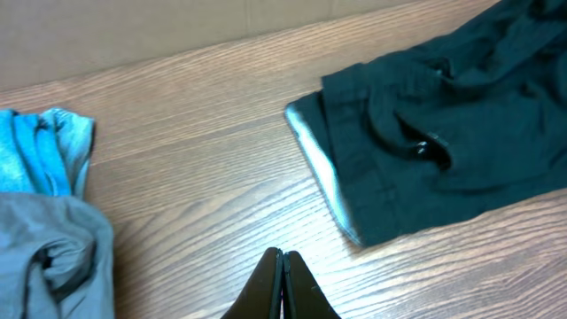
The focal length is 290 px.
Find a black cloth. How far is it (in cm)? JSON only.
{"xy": [436, 120], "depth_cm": 36.5}
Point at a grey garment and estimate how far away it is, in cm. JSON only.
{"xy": [56, 230], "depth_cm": 21.7}
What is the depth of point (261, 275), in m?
0.07
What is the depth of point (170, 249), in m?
0.33
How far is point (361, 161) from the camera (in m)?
0.36
